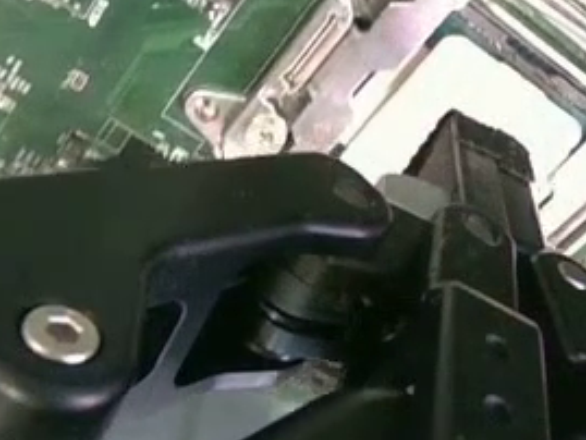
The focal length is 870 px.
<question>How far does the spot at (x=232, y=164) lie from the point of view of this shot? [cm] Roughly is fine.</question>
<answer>The spot at (x=232, y=164) sits 11 cm from the camera.</answer>
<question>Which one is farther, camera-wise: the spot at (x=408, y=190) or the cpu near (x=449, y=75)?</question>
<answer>Given the spot at (x=408, y=190) and the cpu near (x=449, y=75), the farther one from the lens is the cpu near (x=449, y=75).</answer>
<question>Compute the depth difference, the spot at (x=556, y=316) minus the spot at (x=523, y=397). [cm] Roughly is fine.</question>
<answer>The range offset of the spot at (x=556, y=316) beyond the spot at (x=523, y=397) is 3 cm.</answer>
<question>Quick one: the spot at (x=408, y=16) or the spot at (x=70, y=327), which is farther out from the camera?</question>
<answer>Out of the spot at (x=70, y=327) and the spot at (x=408, y=16), the one further from the camera is the spot at (x=408, y=16).</answer>
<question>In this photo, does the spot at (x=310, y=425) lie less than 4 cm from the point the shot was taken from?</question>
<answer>no</answer>
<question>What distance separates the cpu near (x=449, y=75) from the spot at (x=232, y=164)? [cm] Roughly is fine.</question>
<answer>distance from the cpu near (x=449, y=75) to the spot at (x=232, y=164) is roughly 8 cm</answer>
